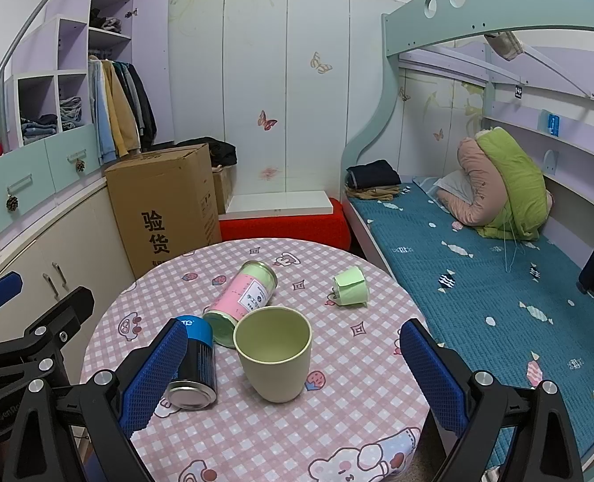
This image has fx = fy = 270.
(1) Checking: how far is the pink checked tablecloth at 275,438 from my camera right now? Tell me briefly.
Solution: 25.0 cm from the camera.
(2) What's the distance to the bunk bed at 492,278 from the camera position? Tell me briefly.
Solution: Roughly 91.3 cm.
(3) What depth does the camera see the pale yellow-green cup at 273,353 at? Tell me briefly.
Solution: About 31.7 cm from the camera.
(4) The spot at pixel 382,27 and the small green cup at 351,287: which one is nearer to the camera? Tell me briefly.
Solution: I'd say the small green cup at 351,287.
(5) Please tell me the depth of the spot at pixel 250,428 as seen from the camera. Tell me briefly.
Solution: Depth: 26.0 cm.
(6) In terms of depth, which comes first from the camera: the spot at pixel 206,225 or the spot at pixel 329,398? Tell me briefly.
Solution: It's the spot at pixel 329,398.
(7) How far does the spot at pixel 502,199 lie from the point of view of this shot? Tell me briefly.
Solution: Maybe 111.4 cm.
